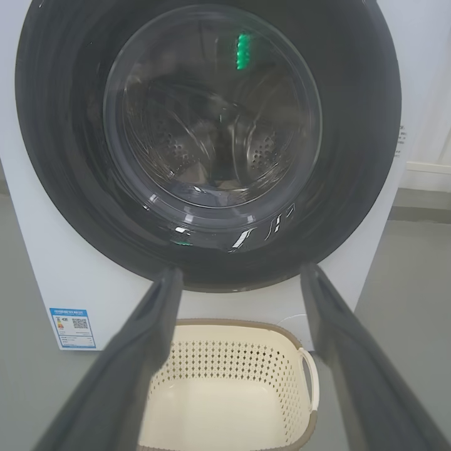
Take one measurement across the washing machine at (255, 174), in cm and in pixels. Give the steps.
True size ~ 59.7 cm
Endpoints: (5, 174), (401, 174)
Size in the image = 401 - 5 = 396 px
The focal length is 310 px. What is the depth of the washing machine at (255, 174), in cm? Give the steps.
Depth = focal length * true size / size in the image = 310 * 59.7 / 396 = 46.7 cm
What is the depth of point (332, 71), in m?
0.37
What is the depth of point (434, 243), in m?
1.25
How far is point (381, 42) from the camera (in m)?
0.34
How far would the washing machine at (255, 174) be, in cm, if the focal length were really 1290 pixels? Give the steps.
Depth = focal length * true size / size in the image = 1290 * 59.7 / 396 = 194.5 cm
